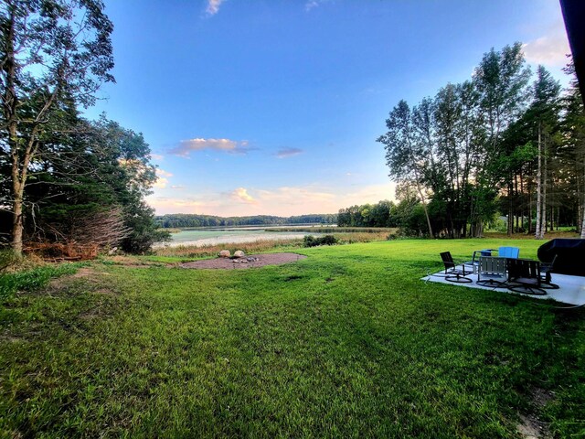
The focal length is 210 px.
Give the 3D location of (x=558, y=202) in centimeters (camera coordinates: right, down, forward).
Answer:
(2188, -139, 1734)

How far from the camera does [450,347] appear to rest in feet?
9.90

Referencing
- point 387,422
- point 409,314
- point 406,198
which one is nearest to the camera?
point 387,422

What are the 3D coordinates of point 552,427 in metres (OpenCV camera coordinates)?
(2.25, 1.80, 1.82)

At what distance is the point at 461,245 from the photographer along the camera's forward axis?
1435cm

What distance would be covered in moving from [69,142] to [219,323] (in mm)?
12234

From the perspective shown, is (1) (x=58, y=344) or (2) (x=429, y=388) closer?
(2) (x=429, y=388)

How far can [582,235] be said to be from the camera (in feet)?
31.8

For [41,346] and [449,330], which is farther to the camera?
[449,330]

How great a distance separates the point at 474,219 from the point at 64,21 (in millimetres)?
29781

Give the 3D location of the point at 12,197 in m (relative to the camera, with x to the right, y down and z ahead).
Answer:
(-9.59, -0.77, 7.20)

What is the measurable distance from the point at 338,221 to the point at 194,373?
7671cm

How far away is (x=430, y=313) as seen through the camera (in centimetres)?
416

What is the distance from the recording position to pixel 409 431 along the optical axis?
5.96 feet

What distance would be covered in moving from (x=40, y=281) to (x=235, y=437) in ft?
18.9

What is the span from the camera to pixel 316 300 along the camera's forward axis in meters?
5.16

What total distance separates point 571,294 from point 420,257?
5586 mm

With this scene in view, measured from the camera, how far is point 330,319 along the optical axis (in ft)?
13.5

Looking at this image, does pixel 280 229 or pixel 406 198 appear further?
pixel 280 229

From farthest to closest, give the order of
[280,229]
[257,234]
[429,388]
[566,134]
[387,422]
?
[280,229] > [257,234] > [566,134] > [429,388] > [387,422]

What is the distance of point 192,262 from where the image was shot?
11.9 m

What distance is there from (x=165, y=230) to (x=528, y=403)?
2451cm

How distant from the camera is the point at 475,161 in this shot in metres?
20.8
